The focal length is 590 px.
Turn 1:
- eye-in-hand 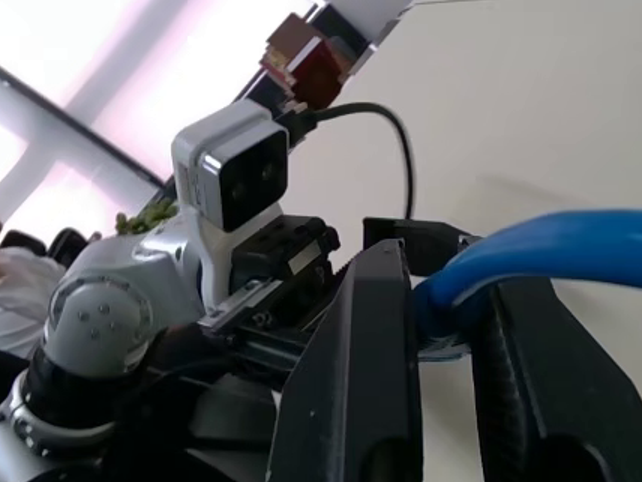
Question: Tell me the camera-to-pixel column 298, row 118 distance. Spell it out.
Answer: Two hundred ninety millimetres

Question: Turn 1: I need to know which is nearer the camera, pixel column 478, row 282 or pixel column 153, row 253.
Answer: Pixel column 478, row 282

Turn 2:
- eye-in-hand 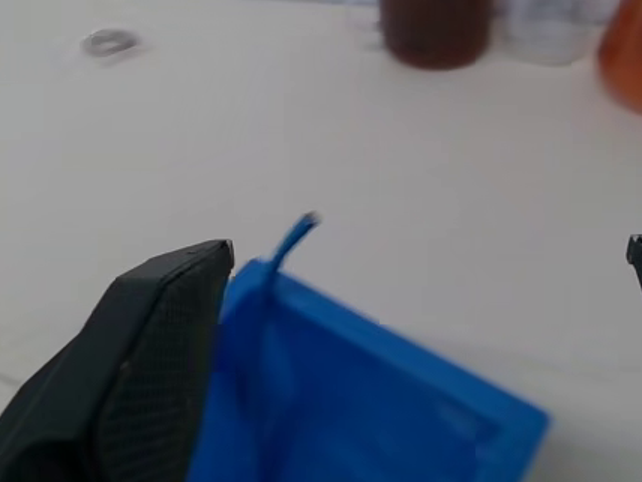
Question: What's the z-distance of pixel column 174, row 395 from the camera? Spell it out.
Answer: Seventy-nine millimetres

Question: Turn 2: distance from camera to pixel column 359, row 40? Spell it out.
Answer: Five hundred thirty-seven millimetres

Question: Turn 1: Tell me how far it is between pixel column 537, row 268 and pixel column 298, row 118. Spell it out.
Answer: Two hundred forty-one millimetres

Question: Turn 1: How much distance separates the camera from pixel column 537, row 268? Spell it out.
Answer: Sixty-one millimetres

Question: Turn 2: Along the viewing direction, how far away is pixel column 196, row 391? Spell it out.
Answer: Eighty-nine millimetres

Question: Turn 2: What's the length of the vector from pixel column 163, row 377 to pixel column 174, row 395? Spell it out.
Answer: Six millimetres

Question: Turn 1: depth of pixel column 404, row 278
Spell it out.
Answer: Eighty-one millimetres

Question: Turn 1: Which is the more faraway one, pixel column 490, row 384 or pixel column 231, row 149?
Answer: Pixel column 231, row 149

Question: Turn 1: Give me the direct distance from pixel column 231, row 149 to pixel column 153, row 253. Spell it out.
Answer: Ninety-nine millimetres

